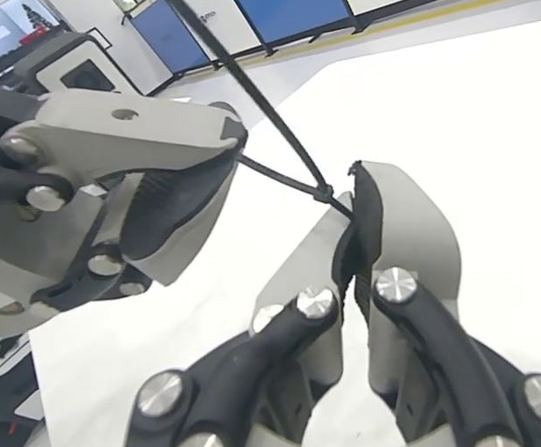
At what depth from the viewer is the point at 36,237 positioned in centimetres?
14.3

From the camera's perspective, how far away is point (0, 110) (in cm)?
11.2

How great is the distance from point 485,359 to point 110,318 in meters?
0.429

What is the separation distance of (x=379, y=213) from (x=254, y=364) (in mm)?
51

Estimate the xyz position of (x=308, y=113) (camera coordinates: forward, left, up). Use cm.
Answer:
(55.5, -6.3, 15.7)

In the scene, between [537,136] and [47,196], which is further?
[537,136]

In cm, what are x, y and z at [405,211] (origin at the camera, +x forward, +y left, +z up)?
(10.1, -3.7, 0.4)

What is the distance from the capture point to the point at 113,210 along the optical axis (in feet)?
0.435

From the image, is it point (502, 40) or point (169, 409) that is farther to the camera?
point (502, 40)

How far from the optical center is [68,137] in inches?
4.32

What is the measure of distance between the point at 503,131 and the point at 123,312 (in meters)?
0.395

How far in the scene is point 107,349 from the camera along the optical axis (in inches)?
16.01

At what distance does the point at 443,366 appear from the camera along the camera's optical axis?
6.7 cm

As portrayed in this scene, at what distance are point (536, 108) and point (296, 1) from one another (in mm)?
3095

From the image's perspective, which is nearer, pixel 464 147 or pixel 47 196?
pixel 47 196

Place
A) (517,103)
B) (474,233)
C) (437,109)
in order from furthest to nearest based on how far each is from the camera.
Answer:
(437,109)
(517,103)
(474,233)

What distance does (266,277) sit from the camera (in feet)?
1.117

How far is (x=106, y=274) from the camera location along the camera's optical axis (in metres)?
0.128

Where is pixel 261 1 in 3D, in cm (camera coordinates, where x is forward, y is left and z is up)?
(316.7, 2.4, 179.7)

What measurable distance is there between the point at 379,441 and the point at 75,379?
30.0 cm

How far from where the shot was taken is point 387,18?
8.492ft

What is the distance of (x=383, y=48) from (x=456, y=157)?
7.564 ft

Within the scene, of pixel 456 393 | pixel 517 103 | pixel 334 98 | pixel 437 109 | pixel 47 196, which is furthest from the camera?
pixel 334 98
